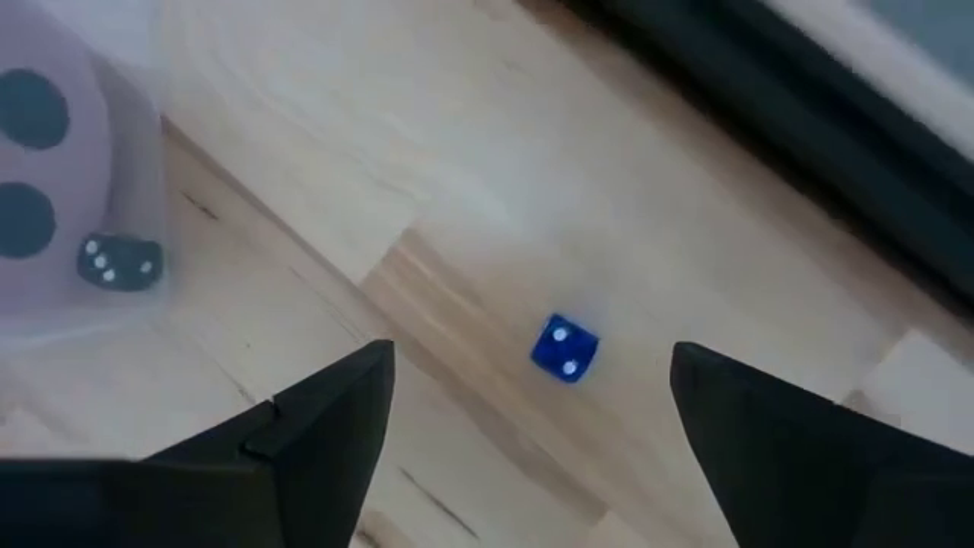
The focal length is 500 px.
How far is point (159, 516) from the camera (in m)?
0.041
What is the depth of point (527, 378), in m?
0.135
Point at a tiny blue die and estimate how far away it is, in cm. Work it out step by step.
Position in the image: (565, 349)
Edge pixels: (541, 336), (590, 365)
Apparent size = sqrt((590 - 541)^2 + (365 - 336)^2) = 57 px
Actual size ≈ 1.4 cm
Distance = focal length * actual size / apparent size = 500 * 1.4 / 57 = 12.3 cm
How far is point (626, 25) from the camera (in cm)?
13.0
